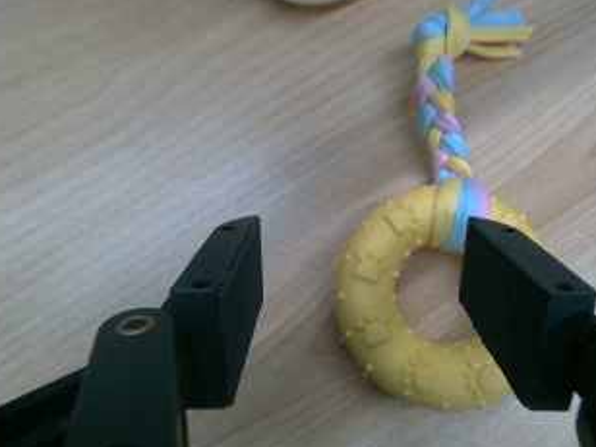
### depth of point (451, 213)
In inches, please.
4.4 in.

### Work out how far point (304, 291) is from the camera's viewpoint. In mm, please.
144 mm.

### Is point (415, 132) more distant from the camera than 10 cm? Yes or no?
Yes.

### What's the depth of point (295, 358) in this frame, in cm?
13.8 cm.

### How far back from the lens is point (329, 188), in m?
0.154 m.

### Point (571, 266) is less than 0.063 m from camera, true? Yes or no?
No.

